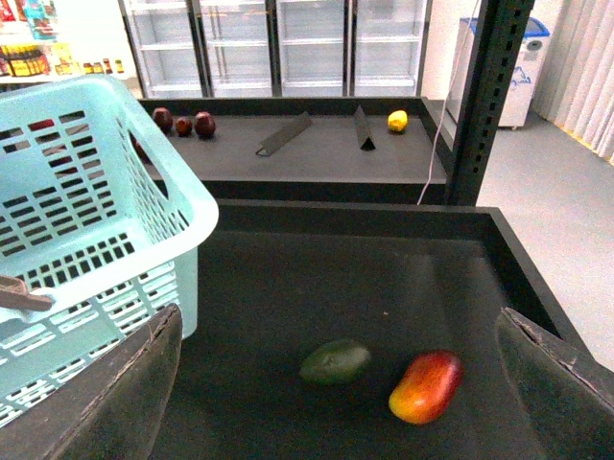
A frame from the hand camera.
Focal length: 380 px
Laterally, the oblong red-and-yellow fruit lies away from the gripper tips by 5 inches right.
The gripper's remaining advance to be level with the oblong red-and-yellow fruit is 9 inches.
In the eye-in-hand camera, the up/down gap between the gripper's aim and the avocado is 13 inches down.
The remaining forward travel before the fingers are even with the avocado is 11 inches.
